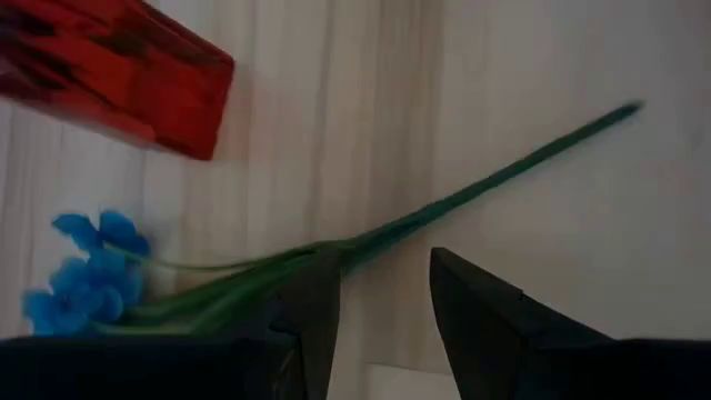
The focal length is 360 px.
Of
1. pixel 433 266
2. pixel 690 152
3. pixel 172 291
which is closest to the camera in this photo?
pixel 433 266

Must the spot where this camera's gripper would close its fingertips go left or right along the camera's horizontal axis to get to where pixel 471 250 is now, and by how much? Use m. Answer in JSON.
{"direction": "right", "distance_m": 0.036}

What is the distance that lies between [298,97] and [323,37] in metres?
0.03

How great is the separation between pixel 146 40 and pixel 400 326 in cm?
15.2

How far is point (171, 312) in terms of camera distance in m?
0.16

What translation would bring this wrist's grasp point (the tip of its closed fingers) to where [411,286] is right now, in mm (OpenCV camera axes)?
(12, 15, 39)

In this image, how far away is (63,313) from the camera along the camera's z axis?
0.482 feet

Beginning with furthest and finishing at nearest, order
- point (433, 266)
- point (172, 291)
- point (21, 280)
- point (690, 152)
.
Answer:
1. point (21, 280)
2. point (172, 291)
3. point (690, 152)
4. point (433, 266)

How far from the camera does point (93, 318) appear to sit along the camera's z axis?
14.8cm

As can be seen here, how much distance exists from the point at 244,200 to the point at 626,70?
16.6 cm

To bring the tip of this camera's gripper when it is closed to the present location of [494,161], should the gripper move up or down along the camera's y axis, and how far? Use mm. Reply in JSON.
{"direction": "up", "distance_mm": 36}

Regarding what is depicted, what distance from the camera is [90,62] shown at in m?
0.13

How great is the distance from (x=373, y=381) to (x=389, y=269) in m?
0.05

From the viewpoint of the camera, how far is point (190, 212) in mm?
174

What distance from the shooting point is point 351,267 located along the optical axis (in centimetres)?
15.4

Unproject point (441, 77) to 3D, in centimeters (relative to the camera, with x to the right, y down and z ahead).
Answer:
(3.5, -5.3, 15.2)

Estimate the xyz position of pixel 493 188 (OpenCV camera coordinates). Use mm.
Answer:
(55, -6, 144)

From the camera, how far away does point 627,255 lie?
0.13 metres

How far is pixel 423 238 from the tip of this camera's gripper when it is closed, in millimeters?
43

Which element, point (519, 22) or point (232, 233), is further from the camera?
point (232, 233)

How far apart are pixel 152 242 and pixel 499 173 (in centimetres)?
16.5

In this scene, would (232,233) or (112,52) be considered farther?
(232,233)

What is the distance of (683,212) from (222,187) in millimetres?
188

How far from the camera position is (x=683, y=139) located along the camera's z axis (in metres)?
0.13

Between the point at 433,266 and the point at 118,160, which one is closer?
the point at 433,266

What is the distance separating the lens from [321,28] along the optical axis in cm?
16.5

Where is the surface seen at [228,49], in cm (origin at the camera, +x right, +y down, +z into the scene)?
(-6.4, -7.5, 17.5)
